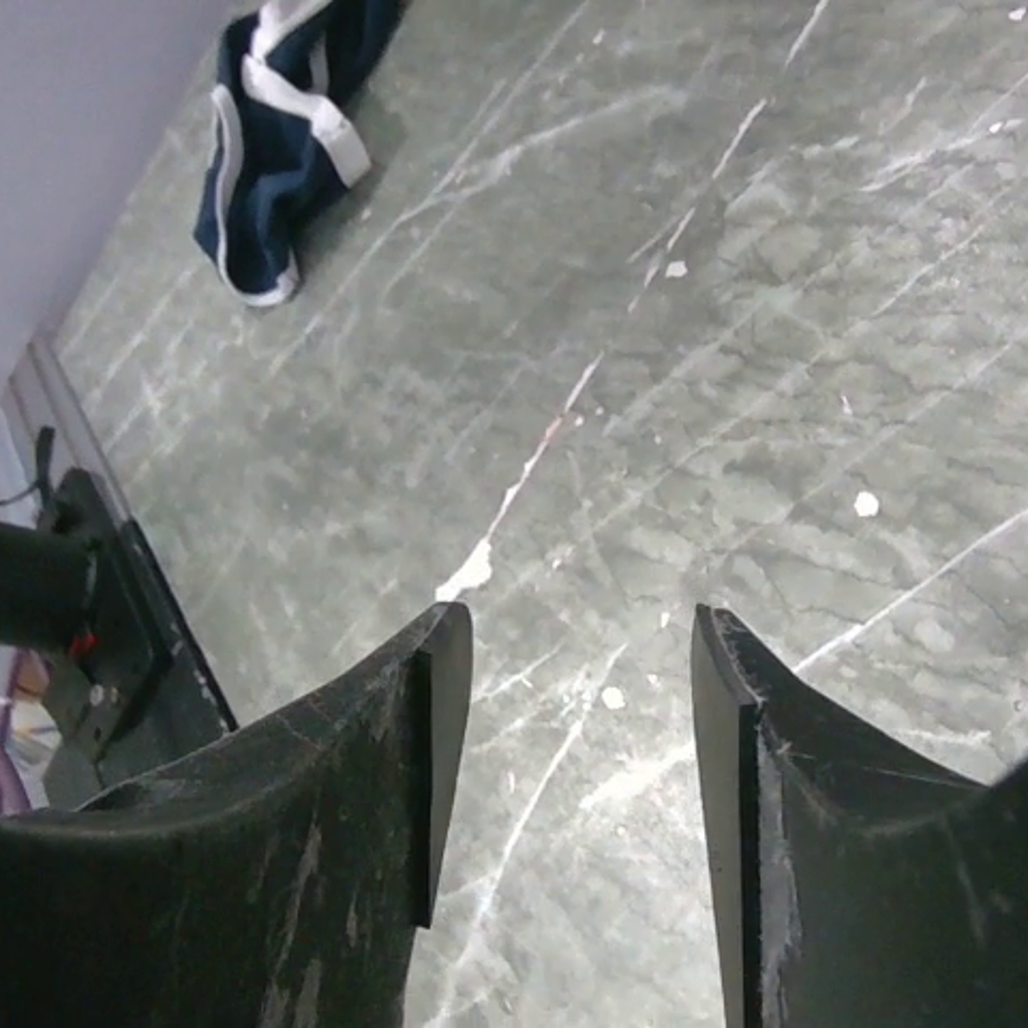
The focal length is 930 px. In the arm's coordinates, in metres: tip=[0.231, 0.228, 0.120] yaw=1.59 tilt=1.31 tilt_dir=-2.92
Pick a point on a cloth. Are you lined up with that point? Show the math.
Cloth: at (296, 52)
Spot straight below the gripper: (869, 716)
Error right in the picture ~ -0.248 m
Error up in the picture ~ 0.346 m
Picture right, in the arm's axes = (cos(yaw), sin(yaw)) = (cos(1.59), sin(1.59)) = (-0.019, 1.000)
Picture up, in the arm's axes = (-sin(yaw), cos(yaw)) = (-1.000, -0.019)
Move = error right * picture right + error up * picture up = -0.248 * (-0.019, 1.000) + 0.346 * (-1.000, -0.019) = (-0.341, -0.255) m
New position = tip + move = (0.231, 0.228) + (-0.341, -0.255) = (-0.110, -0.027) m
Length of the move = sqrt((-0.341)**2 + (-0.255)**2) = 0.426 m
Lined up (within 0.02 m)? 0.426 >= 0.02, so no
